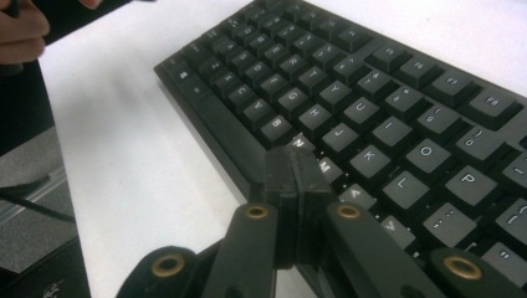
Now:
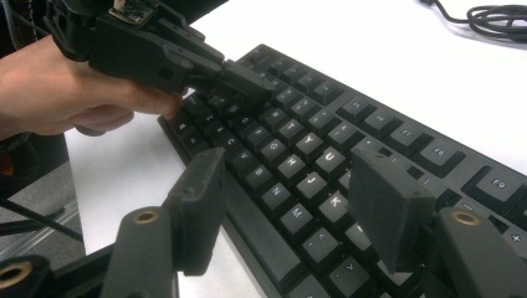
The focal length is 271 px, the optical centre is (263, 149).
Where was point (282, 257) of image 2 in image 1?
hidden
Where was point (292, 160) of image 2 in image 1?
[316, 111]
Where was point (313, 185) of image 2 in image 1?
[342, 137]
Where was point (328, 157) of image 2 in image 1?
[359, 106]
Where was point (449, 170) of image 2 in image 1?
[504, 122]
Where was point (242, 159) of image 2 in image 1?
[256, 109]
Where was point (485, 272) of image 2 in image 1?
on the gripper
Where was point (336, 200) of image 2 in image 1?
[370, 153]
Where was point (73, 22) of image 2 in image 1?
out of view
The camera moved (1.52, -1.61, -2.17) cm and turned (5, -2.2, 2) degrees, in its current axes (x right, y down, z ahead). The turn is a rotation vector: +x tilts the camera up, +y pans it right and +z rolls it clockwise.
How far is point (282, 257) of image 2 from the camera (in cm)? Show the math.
Match in image 1: hidden, so can't triangulate
Estimated depth ≈ 13.4 cm
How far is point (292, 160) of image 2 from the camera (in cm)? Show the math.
Match in image 1: (316, 111)
Lens distortion: small
With the camera's turn undone = (316, 111) rotated by (-5, 2.2, -2) degrees = (325, 133)
Disparity in x = 325 − 292 = 33 px
Pixels from centre = 325 − 263 = 62 px
Depth = (focal length × move right − pixels from centre × move ahead) / disparity = (271 × 1.52 − 62 × (-2.17)) / 33 = (411.92 − (-134.54)) / 33 = 546.46 / 33 = 16.6 cm
